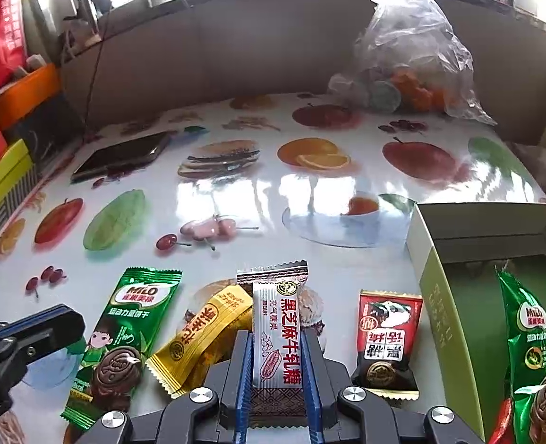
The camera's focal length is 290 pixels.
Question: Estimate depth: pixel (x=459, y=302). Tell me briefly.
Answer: The distance from the camera to pixel (x=459, y=302) is 6.0 inches.

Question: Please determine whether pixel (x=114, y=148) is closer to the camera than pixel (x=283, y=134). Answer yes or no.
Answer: no

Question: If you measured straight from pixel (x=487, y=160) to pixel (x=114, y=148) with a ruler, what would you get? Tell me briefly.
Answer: The Euclidean distance from pixel (x=487, y=160) to pixel (x=114, y=148) measures 20.7 inches.

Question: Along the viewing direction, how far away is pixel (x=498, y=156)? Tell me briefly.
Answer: Along the camera's viewing axis, pixel (x=498, y=156) is 10.8 inches out.

